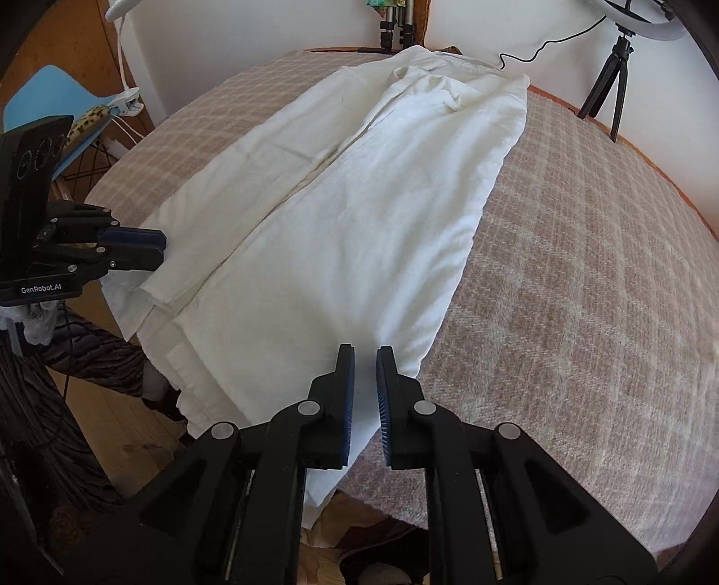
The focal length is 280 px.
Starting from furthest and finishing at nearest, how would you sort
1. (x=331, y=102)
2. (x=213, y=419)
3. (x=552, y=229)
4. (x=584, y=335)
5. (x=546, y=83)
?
(x=546, y=83) > (x=331, y=102) > (x=552, y=229) > (x=584, y=335) > (x=213, y=419)

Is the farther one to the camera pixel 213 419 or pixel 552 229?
pixel 552 229

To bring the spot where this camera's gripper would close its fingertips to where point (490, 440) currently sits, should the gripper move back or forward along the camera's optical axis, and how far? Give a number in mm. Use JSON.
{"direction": "back", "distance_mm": 63}

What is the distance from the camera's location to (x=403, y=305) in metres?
0.15

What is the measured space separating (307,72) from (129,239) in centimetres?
46.5

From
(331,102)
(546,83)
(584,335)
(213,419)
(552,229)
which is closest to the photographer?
(213,419)

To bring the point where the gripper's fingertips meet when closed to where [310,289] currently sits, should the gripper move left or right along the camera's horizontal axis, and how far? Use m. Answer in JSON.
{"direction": "left", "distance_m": 0.029}

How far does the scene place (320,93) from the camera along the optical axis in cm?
28.5

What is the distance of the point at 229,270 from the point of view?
0.17 meters

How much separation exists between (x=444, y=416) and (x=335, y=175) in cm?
17.5

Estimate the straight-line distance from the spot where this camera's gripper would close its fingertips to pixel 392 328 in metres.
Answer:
0.02

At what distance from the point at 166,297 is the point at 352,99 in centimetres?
28.6

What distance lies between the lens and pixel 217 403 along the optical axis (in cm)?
12.8

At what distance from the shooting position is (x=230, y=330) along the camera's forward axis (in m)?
0.15

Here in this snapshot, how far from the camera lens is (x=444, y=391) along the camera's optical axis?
0.13m

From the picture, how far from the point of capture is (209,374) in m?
0.14

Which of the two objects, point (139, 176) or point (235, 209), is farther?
point (139, 176)

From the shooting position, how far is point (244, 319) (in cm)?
15.0

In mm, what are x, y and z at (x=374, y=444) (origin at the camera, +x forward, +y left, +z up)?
(121, -7, -80)

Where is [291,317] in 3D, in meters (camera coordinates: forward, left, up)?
(0.149, 0.038, -0.019)

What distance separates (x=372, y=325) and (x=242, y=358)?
7.4cm

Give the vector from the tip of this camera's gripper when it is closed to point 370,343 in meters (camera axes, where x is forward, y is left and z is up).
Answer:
(0.009, -0.004, 0.006)

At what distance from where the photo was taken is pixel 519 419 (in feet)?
0.40

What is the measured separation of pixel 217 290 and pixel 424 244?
0.13m

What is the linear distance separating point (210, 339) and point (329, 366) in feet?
0.24

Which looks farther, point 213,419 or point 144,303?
point 144,303

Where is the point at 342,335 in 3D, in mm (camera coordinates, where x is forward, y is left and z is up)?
(141, 9, -27)
